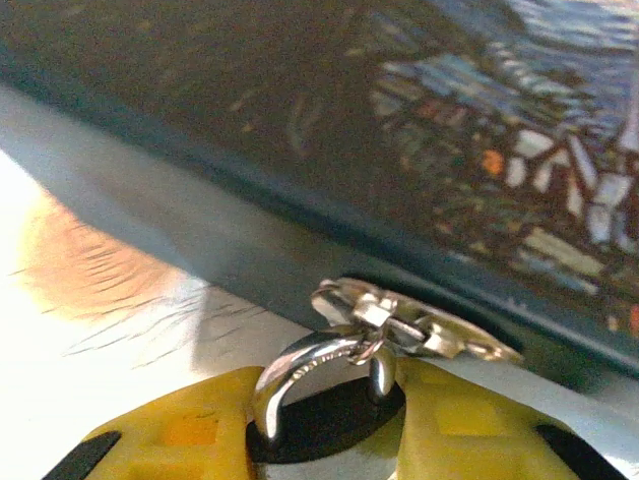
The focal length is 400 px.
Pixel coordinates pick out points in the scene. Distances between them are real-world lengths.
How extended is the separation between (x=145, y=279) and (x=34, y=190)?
0.040m

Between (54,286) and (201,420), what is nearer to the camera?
(201,420)

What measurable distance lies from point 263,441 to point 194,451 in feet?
0.056

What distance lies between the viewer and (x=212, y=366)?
0.324ft

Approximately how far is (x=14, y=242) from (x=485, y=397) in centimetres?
11.6

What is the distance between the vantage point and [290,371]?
0.239 feet

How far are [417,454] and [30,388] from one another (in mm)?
88

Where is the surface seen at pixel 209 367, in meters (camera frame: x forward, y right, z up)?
(0.099, -0.027, -0.032)

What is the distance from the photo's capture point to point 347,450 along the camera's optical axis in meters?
0.073

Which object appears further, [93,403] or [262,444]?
[93,403]

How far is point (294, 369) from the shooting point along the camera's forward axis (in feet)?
0.239

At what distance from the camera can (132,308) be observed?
10.0cm

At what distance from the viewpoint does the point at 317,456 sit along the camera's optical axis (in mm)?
72

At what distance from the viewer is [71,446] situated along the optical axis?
8.9 centimetres

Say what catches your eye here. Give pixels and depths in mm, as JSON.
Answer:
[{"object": "padlock", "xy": [327, 431], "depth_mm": 76}]

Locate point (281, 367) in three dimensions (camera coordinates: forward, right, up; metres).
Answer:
(0.073, -0.007, -0.024)

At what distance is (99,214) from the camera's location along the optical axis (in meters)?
0.088
